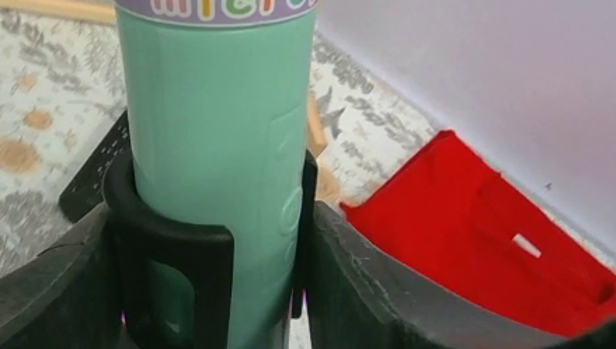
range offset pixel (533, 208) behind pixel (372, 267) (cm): 51.7
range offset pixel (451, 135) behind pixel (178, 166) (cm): 53.3
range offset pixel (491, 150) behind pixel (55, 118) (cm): 25.4
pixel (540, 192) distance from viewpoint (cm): 69.7
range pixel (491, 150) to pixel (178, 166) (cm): 63.1
